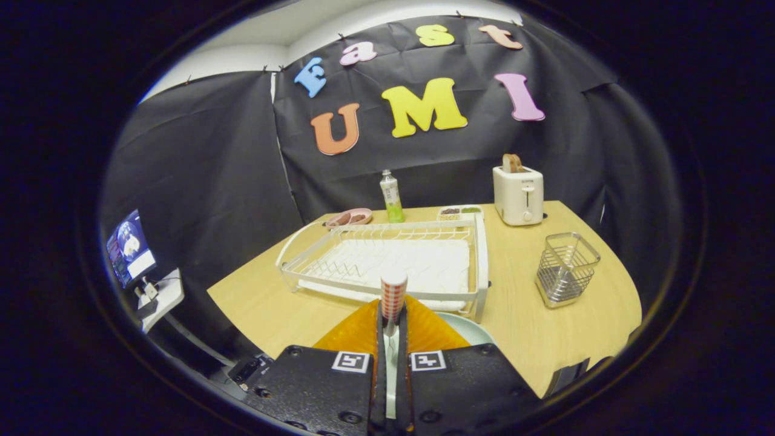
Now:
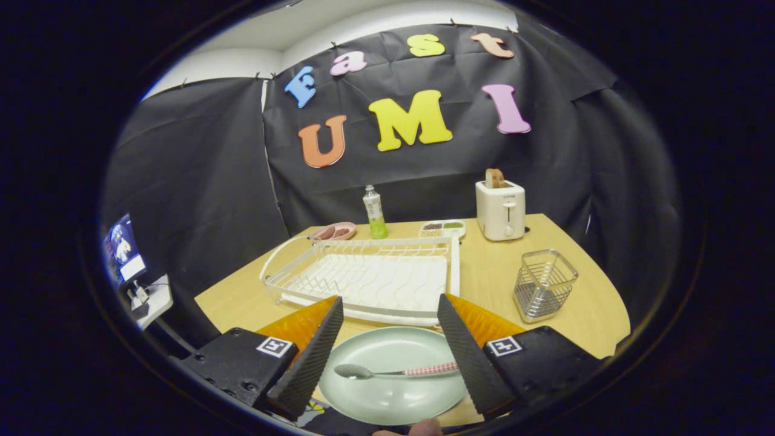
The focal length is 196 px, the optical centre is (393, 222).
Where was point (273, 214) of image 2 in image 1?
[287, 203]
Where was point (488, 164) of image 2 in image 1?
[505, 150]
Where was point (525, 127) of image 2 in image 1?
[540, 115]
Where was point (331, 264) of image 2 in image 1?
[349, 249]
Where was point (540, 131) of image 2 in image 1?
[554, 119]
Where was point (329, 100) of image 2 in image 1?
[341, 89]
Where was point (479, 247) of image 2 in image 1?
[498, 232]
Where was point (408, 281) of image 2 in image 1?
[431, 264]
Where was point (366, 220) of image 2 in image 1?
[382, 206]
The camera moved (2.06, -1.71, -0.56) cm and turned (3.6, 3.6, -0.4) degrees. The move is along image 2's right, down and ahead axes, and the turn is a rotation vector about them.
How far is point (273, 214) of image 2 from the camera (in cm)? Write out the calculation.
In image 1: (287, 203)
Lens distortion: too large to triangulate
Depth by eye ≈ 104.1 cm
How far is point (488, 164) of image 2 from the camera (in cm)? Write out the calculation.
In image 1: (505, 150)
Lens distortion: too large to triangulate
Depth by eye ≈ 69.6 cm
